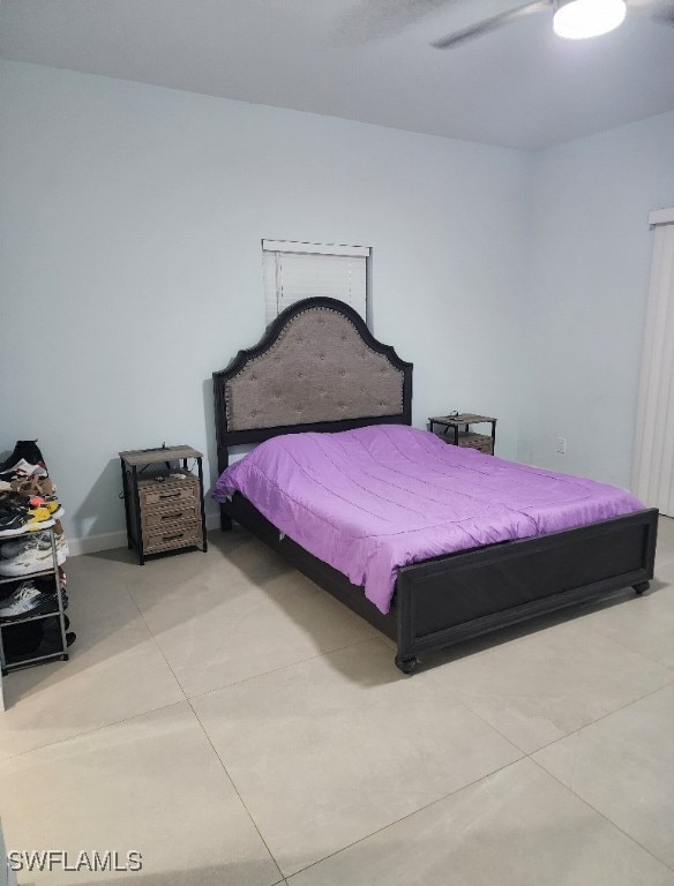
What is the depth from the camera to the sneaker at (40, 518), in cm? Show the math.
Edges: (26, 524), (53, 516)
True size parallel to the image plane ≈ 11.1 cm
Apparent size = √((53 - 26)² + (524 - 516)²) = 28 px
Focal length ≈ 580 px
Distance from the camera = focal length × true size / apparent size = 580 × 11.1 / 28 = 229.9 cm
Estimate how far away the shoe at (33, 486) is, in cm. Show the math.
Edges: (9, 489), (54, 488)
True size parallel to the image plane ≈ 21.2 cm
Apparent size = √((54 - 9)² + (489 - 488)²) = 45 px
Distance from the camera = focal length × true size / apparent size = 580 × 21.2 / 45 = 273.2 cm
